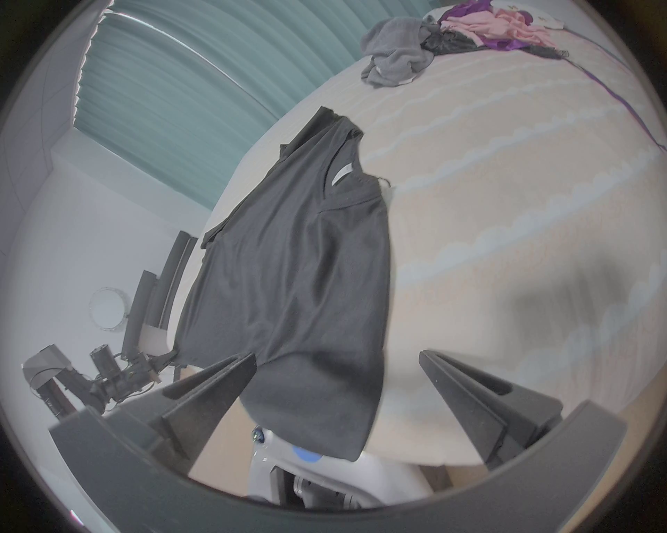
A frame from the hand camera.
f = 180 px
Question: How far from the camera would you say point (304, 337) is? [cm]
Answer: 14.4

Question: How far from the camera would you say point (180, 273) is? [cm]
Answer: 175.9

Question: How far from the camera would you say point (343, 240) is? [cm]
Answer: 16.1

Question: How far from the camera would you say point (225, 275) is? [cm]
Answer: 32.1

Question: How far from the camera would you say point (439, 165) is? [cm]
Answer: 12.9

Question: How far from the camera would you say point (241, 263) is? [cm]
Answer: 29.0

